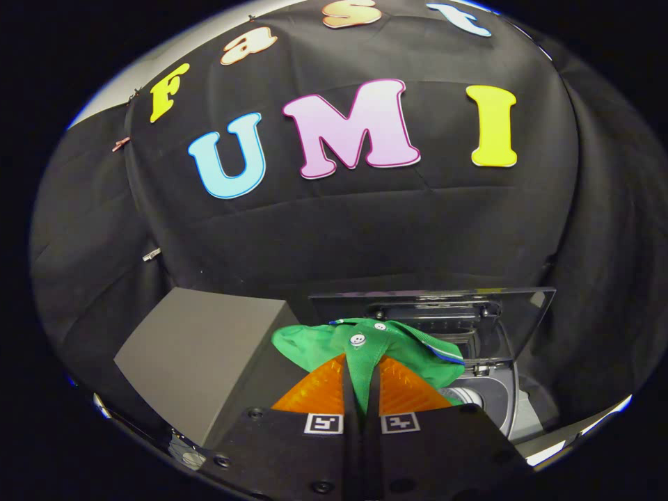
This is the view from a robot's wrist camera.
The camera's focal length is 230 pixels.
- less depth (the grey box located at (204, 355) vs the green shirt located at (364, 348)): green shirt
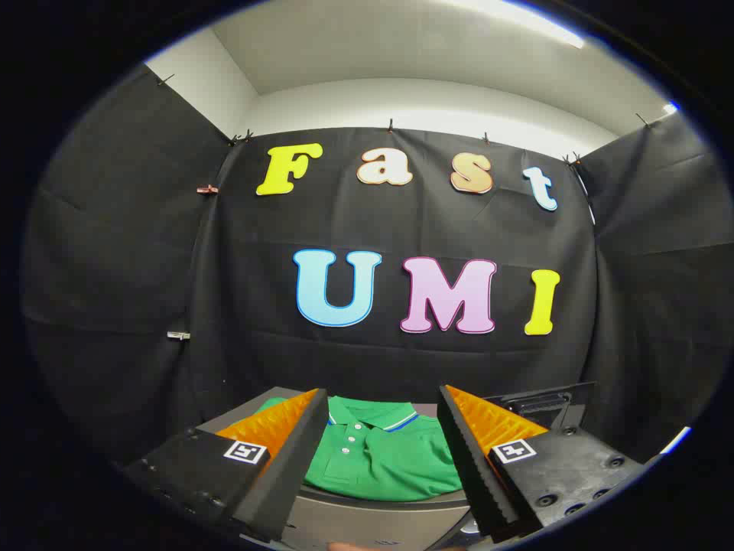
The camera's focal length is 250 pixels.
- less depth (the small square black-and-white marker tag located at (246, 452) vs the spot at pixel (488, 161)): small square black-and-white marker tag located at (246, 452)
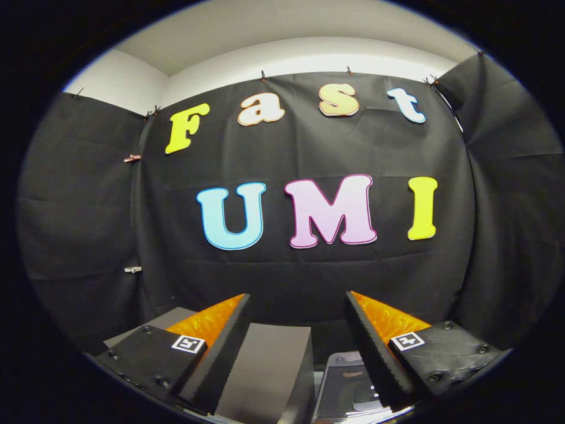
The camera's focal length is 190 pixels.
- less depth (the spot at pixel (160, 161) vs the spot at pixel (458, 184)): spot at pixel (458, 184)
